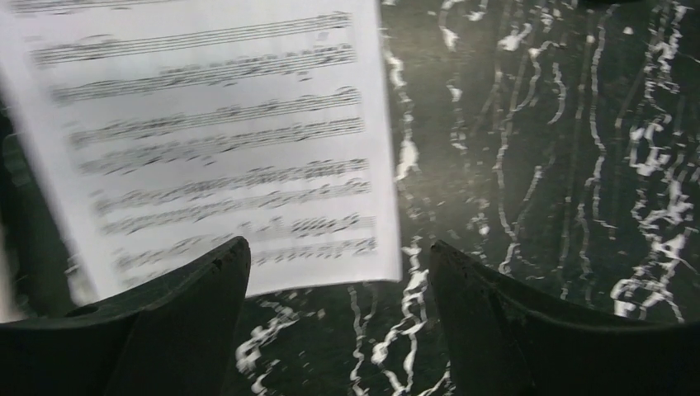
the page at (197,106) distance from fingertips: 0.133m.
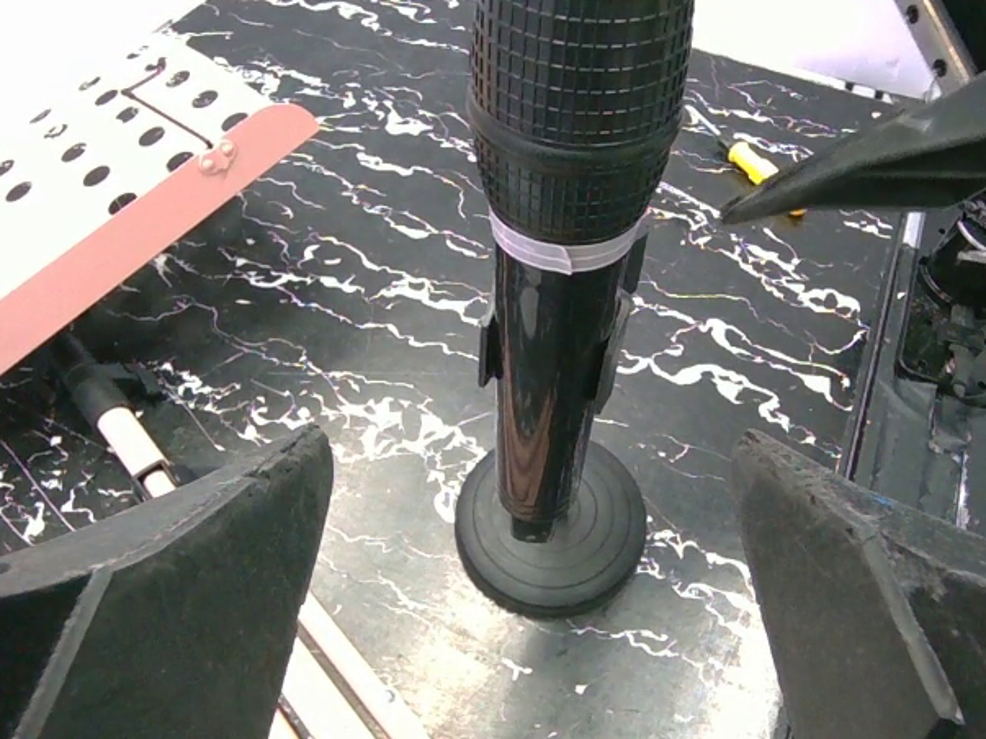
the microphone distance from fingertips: 0.081m.
